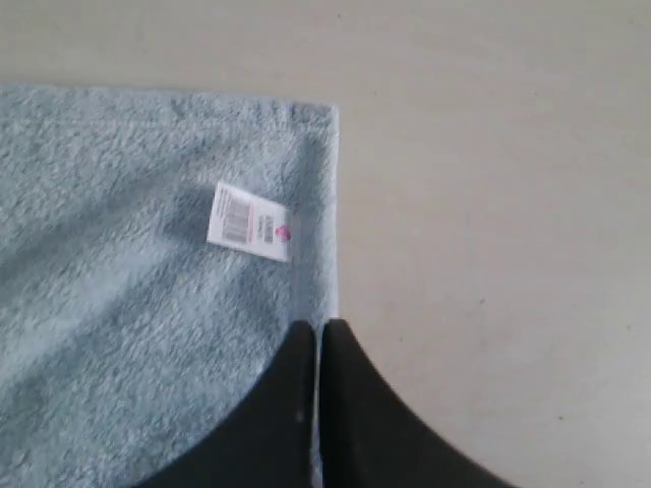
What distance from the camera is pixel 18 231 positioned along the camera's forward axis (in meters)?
0.210

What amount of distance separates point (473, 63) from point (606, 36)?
121 mm

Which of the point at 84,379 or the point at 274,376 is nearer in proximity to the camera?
the point at 274,376

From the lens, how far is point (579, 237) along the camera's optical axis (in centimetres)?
29.9

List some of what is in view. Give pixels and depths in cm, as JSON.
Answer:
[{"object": "tag", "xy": [248, 221], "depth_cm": 23.2}]

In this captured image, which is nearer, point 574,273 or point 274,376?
point 274,376

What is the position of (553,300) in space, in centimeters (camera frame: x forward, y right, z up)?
(28.0, 12.8, -4.3)

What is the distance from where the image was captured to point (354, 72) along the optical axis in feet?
0.933

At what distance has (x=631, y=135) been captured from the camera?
337mm

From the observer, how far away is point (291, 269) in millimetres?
234

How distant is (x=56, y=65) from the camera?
235 mm

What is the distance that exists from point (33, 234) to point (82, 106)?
0.062 m

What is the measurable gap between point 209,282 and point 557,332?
0.189 m

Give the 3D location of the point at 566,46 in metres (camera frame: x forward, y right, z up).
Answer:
(0.343, 0.164, 0.120)

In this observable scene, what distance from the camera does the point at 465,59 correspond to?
0.312m

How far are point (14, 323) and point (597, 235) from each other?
12.05 inches

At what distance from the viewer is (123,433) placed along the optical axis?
197 millimetres

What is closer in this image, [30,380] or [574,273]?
[30,380]
